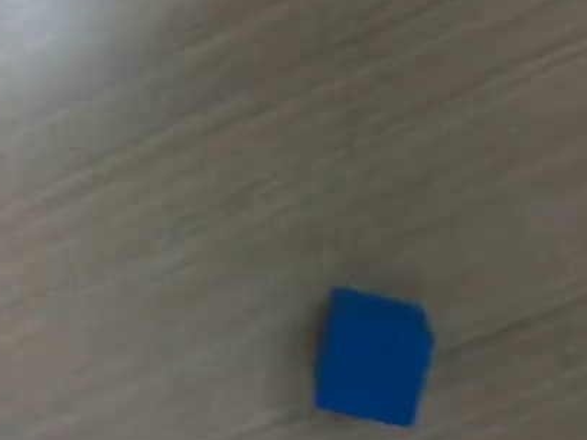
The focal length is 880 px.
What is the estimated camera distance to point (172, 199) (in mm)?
241

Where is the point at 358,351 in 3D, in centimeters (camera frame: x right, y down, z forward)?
(1.6, 3.3, 22.3)

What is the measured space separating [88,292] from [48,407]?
3.6 centimetres

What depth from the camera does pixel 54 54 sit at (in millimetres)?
234

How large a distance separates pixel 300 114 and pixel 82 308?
0.268 ft

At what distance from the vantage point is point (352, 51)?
23.2 centimetres

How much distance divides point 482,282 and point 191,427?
9.2cm

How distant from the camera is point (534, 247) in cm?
24.1

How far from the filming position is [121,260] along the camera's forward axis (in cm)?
24.4

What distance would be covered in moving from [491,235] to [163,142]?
0.303 feet

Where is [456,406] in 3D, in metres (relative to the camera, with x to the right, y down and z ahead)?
(0.046, 0.052, 0.250)

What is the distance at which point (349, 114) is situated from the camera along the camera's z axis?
0.772 feet

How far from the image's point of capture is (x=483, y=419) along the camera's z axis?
251 mm

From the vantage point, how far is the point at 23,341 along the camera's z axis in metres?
0.249

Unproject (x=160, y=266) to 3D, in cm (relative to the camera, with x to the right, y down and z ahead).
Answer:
(-3.7, 1.3, 24.4)

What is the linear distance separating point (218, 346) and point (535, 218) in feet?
0.308

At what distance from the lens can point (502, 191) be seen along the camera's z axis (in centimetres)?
23.9

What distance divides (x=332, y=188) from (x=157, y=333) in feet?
0.210
